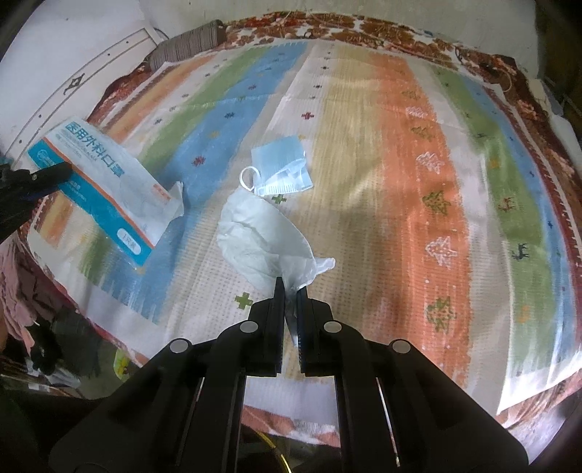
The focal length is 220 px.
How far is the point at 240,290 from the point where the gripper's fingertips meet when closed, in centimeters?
8.8

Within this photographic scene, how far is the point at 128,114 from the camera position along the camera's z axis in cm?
48.6

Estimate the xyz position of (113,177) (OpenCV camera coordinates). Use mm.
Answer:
(-165, -50, 159)

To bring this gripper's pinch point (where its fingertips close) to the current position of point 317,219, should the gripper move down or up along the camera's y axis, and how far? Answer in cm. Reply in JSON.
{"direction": "up", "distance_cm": 4.8}

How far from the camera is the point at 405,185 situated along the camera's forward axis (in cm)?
24.6

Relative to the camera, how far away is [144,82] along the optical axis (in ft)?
2.06

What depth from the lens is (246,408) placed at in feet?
0.50

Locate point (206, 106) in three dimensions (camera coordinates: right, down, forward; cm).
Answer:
(-17.3, -26.1, 39.6)

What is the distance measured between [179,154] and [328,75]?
35.5 centimetres

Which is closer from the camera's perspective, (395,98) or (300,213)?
(300,213)

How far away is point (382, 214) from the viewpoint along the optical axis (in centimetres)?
23.0

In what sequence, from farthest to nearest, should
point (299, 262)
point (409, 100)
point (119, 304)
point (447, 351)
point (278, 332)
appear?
point (409, 100) > point (119, 304) > point (447, 351) > point (299, 262) > point (278, 332)

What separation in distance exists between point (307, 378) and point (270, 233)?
12.8 cm

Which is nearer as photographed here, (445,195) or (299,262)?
(299,262)

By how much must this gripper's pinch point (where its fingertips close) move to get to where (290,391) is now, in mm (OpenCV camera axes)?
(1, 99, 24)

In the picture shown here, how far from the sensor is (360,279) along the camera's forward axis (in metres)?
0.20

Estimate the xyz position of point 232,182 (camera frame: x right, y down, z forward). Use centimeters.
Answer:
(-7.0, -6.1, 27.3)

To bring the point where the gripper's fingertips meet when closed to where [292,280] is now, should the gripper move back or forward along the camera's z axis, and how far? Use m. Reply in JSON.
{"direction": "back", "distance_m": 0.020}

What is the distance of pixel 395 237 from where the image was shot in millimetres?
215

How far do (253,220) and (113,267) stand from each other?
239 millimetres

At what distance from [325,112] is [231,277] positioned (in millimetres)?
293

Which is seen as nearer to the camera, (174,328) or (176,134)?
(174,328)

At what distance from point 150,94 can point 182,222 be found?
0.62m

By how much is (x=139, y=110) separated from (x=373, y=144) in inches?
24.59

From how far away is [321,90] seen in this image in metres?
0.37

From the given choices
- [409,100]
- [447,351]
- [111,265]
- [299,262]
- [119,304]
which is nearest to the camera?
[299,262]

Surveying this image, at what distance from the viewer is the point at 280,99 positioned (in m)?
0.36
